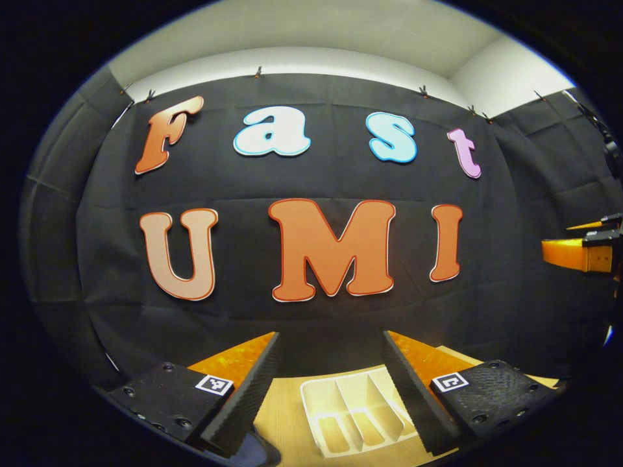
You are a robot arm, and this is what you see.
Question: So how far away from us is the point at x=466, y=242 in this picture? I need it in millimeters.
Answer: 686 mm.

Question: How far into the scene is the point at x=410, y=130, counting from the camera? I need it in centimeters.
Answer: 65.7 cm.

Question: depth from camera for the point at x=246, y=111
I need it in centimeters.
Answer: 58.2 cm.

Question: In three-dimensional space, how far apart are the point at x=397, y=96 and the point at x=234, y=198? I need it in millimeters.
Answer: 813 mm.

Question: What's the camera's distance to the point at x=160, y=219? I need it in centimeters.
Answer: 54.5 cm.

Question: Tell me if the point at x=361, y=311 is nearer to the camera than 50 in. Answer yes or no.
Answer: Yes.

